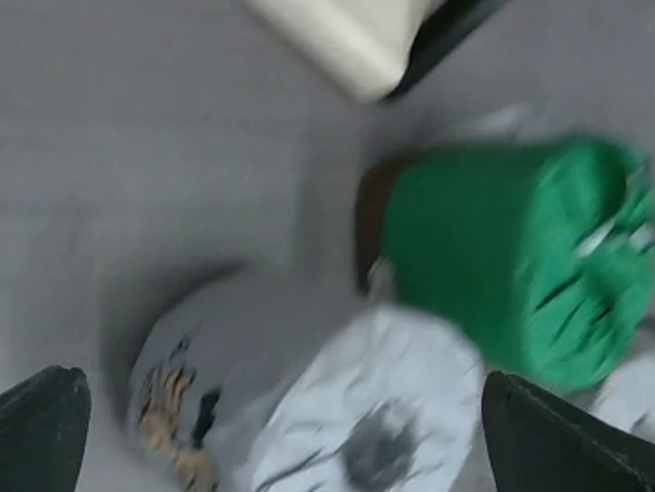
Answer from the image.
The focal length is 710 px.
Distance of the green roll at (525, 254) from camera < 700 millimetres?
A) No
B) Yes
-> B) Yes
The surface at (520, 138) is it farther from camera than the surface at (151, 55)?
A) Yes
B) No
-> A) Yes
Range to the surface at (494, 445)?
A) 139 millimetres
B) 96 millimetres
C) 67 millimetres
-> A) 139 millimetres
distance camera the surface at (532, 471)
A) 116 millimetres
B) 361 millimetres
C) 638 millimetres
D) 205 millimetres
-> A) 116 millimetres
